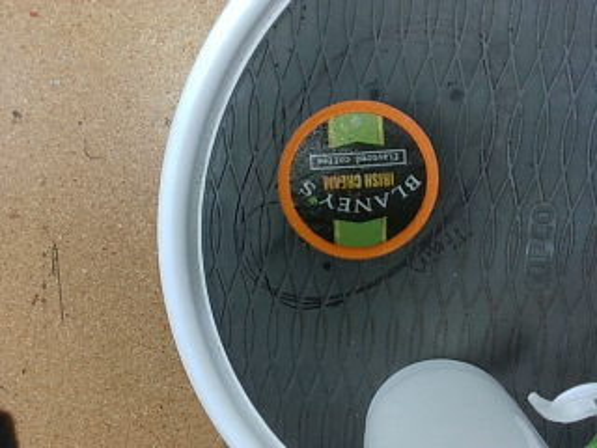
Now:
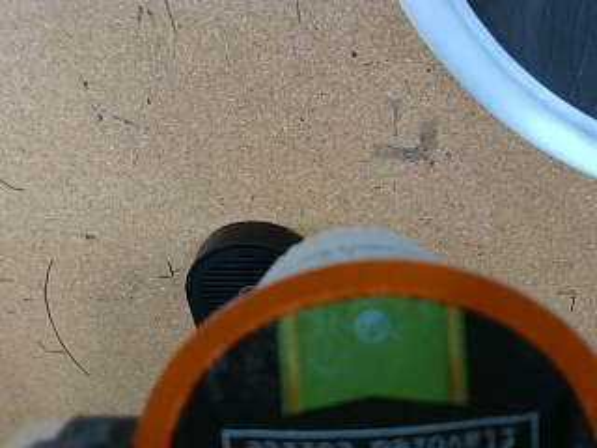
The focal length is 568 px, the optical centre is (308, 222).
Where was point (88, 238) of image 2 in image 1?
out of view
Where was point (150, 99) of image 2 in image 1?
[25, 370]
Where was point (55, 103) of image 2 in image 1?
out of view
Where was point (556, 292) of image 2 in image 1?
out of view
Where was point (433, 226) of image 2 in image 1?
out of view
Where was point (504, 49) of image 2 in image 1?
[273, 432]
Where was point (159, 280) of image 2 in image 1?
out of view
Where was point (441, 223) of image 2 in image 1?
out of view
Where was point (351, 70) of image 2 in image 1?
hidden
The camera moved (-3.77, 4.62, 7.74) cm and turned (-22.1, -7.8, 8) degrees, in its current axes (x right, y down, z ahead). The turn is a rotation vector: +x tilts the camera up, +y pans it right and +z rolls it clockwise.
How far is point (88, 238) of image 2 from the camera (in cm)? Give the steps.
Match in image 1: out of view, so can't triangulate
Depth by eye ≈ 50.0 cm
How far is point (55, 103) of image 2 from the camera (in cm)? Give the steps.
Match in image 1: out of view, so can't triangulate
Depth by eye ≈ 42.6 cm
